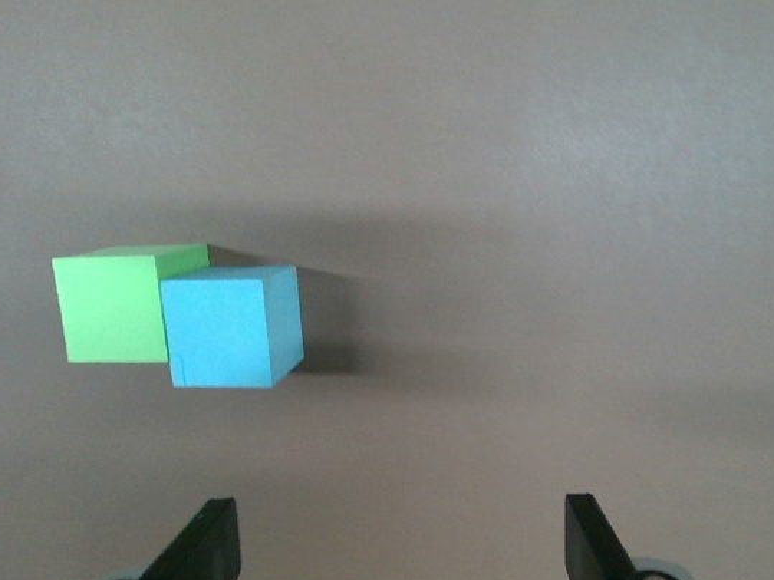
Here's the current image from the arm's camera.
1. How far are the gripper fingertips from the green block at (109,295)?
225 mm
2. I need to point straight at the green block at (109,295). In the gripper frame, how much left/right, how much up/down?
left by 167 mm; up by 47 mm
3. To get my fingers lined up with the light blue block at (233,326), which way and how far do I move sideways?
left by 99 mm
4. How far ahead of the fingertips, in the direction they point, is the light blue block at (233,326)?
139 mm
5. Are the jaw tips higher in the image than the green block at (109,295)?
no
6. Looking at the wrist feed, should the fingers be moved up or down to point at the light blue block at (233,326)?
up
